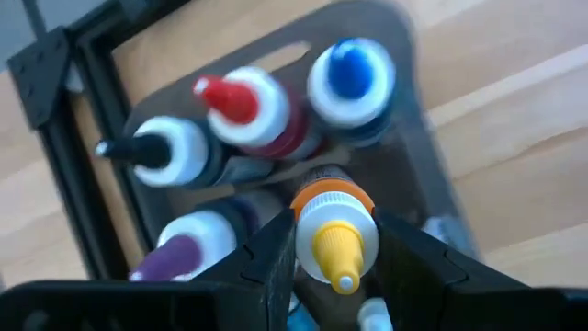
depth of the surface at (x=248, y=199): 0.17 meters
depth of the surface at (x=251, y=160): 0.17 meters
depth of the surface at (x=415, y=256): 0.07 meters
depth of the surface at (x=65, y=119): 0.24 meters
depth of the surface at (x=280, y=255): 0.07 meters
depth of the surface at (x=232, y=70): 0.21 meters
